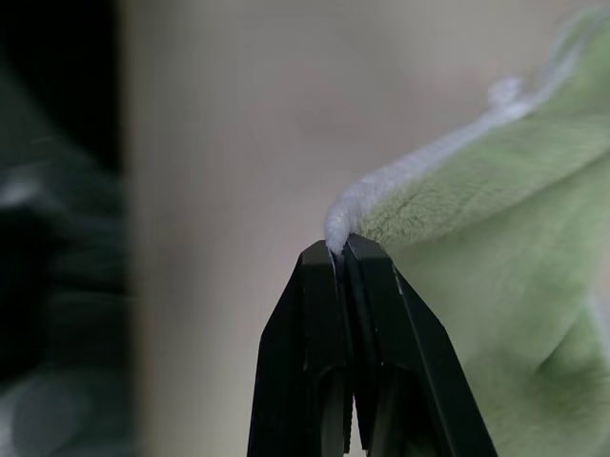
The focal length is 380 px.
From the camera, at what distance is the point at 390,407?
6.2 centimetres

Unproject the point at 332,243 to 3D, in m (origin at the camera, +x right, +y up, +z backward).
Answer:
(0.007, -0.004, -0.088)

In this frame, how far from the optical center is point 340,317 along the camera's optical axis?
2.53 inches

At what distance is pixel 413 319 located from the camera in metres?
0.07

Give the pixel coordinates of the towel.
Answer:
(477, 248)

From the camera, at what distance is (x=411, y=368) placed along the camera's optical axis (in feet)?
0.19

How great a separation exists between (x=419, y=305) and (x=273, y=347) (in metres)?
0.03

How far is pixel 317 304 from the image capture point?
0.217ft

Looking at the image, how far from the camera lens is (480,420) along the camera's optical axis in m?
0.05

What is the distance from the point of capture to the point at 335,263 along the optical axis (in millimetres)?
85

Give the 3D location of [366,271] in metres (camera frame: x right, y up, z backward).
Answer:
(0.013, -0.008, -0.073)

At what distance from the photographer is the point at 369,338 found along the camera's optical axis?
0.06 metres

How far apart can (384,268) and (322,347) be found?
0.02 metres
